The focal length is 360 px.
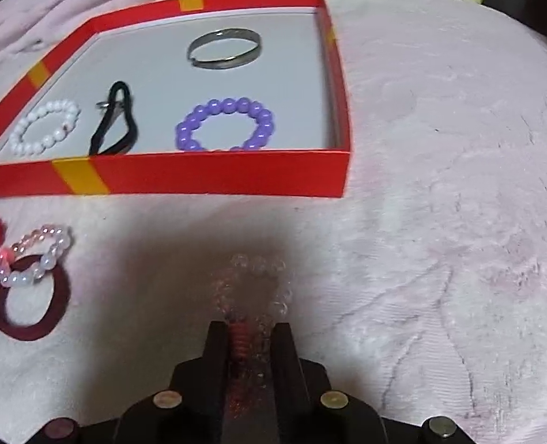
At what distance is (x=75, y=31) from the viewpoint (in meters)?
0.306

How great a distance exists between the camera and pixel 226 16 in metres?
0.321

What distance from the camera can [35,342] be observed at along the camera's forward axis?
130 mm

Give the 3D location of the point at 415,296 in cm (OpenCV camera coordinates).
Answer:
(6.2, 3.1, 14.2)

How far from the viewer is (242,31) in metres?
0.277

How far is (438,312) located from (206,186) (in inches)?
4.83

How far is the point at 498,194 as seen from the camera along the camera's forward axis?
179 mm

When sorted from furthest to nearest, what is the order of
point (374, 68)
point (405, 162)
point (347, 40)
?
point (347, 40)
point (374, 68)
point (405, 162)

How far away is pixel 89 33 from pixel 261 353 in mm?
399

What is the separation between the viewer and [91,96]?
245mm

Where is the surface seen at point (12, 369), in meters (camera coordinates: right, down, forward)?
(-0.120, 0.068, 0.121)

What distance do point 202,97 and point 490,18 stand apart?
47.0cm

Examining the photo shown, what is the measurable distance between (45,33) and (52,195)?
43.9cm

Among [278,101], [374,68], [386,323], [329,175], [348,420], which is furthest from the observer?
[374,68]

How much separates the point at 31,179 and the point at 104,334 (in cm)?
10.8

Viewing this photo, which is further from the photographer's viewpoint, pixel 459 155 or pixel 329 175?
pixel 459 155

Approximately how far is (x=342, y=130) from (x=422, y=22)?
28.5cm

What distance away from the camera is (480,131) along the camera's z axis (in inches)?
8.41

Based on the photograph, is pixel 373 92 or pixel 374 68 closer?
pixel 373 92

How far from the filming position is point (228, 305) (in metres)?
0.141

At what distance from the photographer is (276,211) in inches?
6.68

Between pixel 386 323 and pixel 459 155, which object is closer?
pixel 386 323

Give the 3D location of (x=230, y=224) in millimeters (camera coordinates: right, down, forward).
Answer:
(-20, 1, 166)
